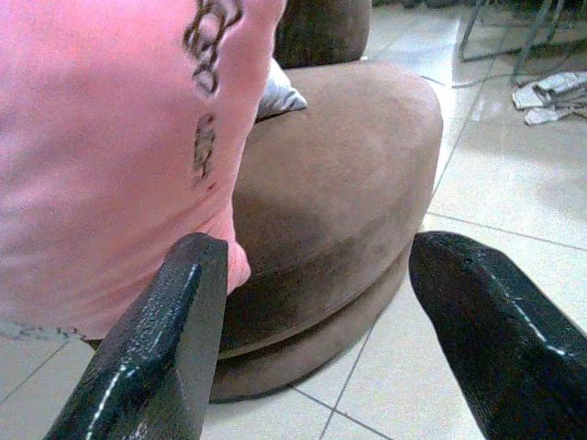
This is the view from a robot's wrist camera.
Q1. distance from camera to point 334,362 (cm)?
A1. 69.3 cm

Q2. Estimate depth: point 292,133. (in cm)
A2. 53.2 cm

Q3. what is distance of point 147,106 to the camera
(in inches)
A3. 6.2 in

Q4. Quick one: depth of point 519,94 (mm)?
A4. 1370 mm

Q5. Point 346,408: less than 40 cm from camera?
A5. no

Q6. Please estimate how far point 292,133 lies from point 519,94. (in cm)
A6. 123.0 cm

